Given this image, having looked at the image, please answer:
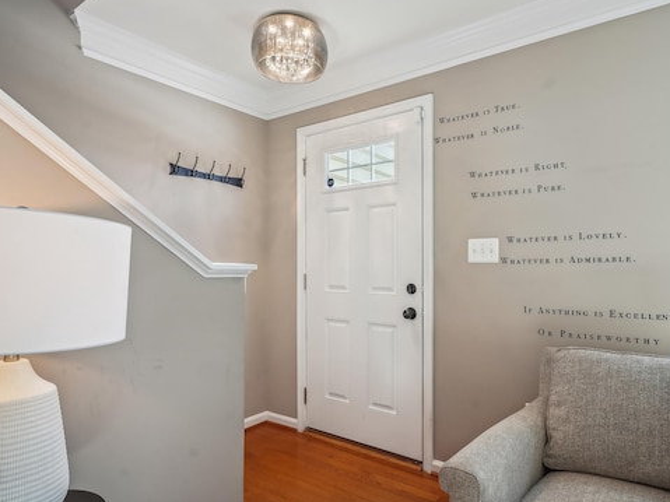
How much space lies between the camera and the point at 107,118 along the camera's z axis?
233cm

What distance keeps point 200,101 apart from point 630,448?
290cm

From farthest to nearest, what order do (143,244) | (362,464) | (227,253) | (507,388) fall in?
(227,253) → (362,464) → (507,388) → (143,244)

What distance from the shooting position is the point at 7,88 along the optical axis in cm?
197

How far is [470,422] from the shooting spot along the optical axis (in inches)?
81.1

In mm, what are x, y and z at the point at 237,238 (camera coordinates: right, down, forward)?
(-679, -83, 2918)

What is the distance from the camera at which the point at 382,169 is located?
8.15ft

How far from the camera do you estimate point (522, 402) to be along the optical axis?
189 cm

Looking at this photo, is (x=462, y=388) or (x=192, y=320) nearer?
(x=192, y=320)

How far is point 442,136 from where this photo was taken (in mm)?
2242

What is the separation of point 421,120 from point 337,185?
69 cm

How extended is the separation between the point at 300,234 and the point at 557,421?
6.49 ft

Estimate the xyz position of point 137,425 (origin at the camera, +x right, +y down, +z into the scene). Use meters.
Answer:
(-0.63, 0.57, 1.34)

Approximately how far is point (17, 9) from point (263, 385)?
99.1 inches

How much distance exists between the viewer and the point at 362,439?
8.25 ft

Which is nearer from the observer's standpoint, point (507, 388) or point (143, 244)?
point (143, 244)

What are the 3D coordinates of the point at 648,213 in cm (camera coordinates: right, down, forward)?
(135, -16, 162)

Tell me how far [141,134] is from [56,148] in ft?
4.62

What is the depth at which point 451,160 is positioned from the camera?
7.25 feet

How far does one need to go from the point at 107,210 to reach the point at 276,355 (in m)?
1.97

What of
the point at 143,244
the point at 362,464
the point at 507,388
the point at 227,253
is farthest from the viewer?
the point at 227,253

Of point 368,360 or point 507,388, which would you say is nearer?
point 507,388

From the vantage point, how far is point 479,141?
211 cm
